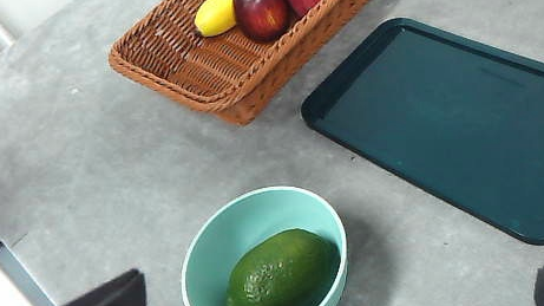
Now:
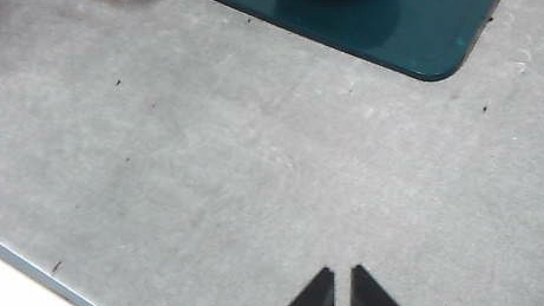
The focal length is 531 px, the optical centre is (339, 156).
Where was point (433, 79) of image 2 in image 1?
[537, 243]
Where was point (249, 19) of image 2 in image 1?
[353, 157]
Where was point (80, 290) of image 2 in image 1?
out of view
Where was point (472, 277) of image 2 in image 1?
out of view
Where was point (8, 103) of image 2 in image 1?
[129, 216]
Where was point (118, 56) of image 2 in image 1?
[229, 181]
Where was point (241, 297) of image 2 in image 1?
out of view
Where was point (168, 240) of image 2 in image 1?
out of view
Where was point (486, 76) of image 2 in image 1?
out of view
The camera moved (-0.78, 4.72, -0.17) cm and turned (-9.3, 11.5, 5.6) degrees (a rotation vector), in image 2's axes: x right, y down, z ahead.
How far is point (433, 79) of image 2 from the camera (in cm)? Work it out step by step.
Same point in image 1: (537, 243)
Lens distortion: small
Without the rotation = (537, 243) rotated by (9.3, -11.5, -5.6) degrees = (424, 140)
Shift in y = 140 - 79 = 61 px
Pixels from centre = 140 - 156 = -16 px
Depth = (focal length · move down - pixels from centre · move ahead) / shift = (531 · 4.72 - (-16) · (-0.17)) / 61 = (2506.32 - 2.72) / 61 = 2503.6 / 61 = 41.0 cm
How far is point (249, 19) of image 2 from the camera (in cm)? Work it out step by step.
Same point in image 1: (353, 157)
Lens distortion: small
Without the rotation = (353, 157) rotated by (9.3, -11.5, -5.6) degrees = (241, 73)
Shift in y = 73 - 19 = 54 px
Pixels from centre = 73 - 156 = -83 px
Depth = (focal length · move down - pixels from centre · move ahead) / shift = (531 · 4.72 - (-83) · (-0.17)) / 54 = (2506.32 - 14.11) / 54 = 2492.21 / 54 = 46.2 cm
